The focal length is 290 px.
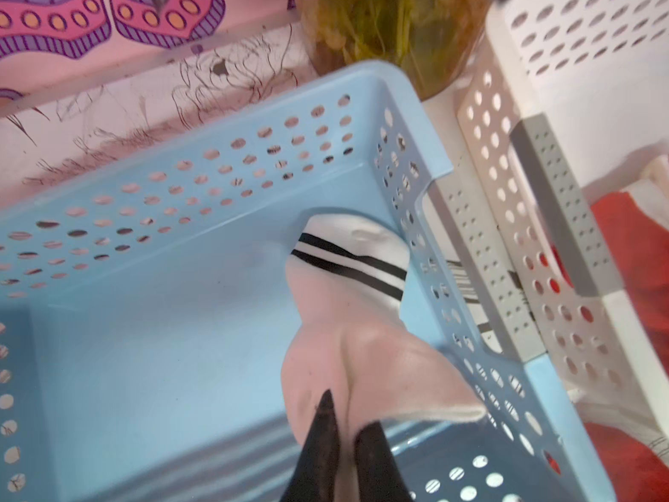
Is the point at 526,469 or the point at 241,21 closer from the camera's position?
the point at 526,469

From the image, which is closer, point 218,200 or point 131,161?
point 131,161

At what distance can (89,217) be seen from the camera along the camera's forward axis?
162 mm

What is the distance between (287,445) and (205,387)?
0.210 feet

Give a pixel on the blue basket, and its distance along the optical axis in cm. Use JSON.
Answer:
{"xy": [128, 304], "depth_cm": 21.1}

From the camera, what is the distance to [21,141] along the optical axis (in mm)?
246

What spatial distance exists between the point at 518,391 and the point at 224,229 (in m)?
0.199

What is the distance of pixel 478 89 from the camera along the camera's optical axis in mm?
164

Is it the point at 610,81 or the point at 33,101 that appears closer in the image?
the point at 610,81

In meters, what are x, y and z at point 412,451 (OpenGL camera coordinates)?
(0.049, -0.117, -0.180)

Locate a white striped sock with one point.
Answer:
(351, 304)

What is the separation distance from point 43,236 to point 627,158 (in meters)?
0.377

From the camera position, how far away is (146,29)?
256 millimetres

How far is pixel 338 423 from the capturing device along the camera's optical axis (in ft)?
0.258

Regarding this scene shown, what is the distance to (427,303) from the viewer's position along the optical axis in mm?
194

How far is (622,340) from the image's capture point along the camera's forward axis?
109 mm

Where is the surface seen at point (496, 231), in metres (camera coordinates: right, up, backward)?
(0.115, 0.013, -0.197)

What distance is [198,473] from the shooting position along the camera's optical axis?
187mm

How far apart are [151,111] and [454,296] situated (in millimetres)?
268
